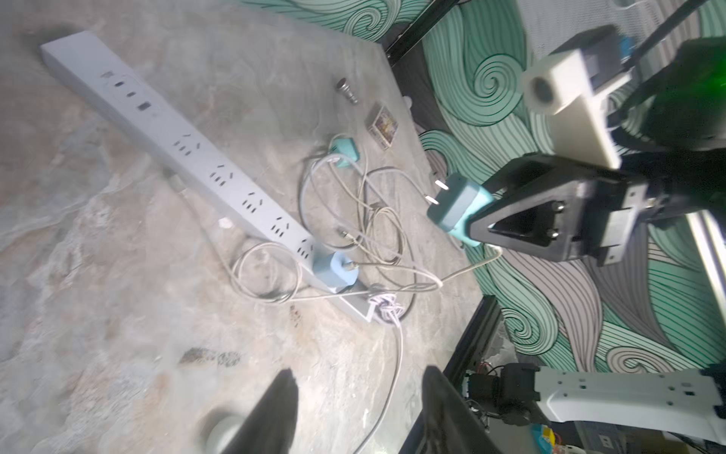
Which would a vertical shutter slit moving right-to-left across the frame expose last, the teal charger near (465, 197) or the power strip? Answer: The power strip.
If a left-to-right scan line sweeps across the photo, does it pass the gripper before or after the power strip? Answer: After.
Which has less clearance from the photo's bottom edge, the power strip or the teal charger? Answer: The teal charger.
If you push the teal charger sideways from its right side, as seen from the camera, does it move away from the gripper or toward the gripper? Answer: Toward the gripper.
